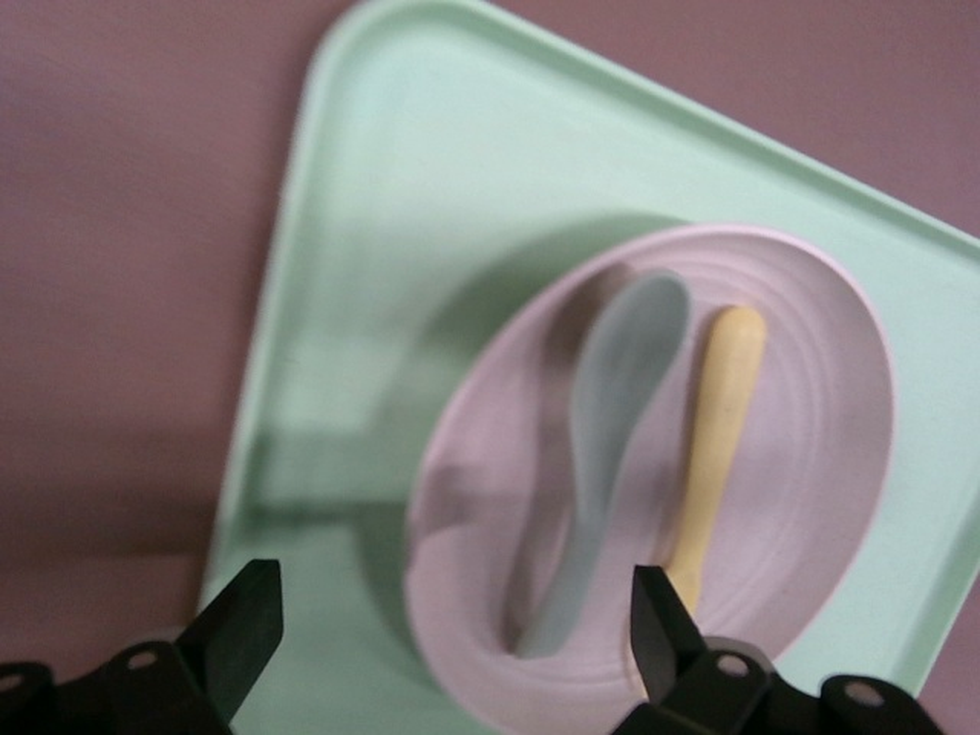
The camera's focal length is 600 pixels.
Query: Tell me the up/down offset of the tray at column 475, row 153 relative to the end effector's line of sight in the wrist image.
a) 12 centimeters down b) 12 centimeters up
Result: b) 12 centimeters up
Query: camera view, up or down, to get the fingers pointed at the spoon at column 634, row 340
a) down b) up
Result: b) up
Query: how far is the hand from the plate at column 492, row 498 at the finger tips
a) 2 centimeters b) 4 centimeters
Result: b) 4 centimeters
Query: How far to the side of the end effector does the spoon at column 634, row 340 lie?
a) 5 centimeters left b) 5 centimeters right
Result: b) 5 centimeters right
